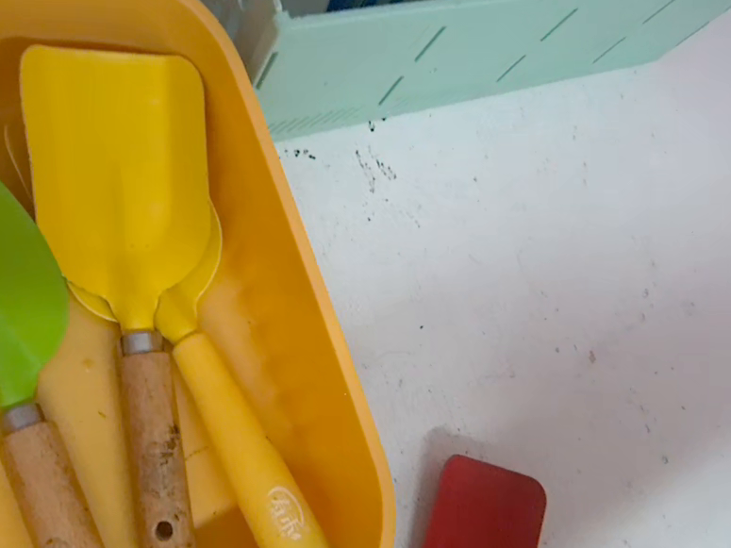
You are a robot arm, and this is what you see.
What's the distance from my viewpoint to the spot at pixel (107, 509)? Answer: Around 23.6 centimeters
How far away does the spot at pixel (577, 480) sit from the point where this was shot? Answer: Around 35.5 centimeters
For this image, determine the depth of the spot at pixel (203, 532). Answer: Around 25.1 centimeters
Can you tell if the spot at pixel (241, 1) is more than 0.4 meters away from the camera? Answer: No
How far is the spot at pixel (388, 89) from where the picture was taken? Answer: Around 32.0 centimeters
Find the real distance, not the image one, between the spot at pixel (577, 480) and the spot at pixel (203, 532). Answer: Around 21.4 centimeters
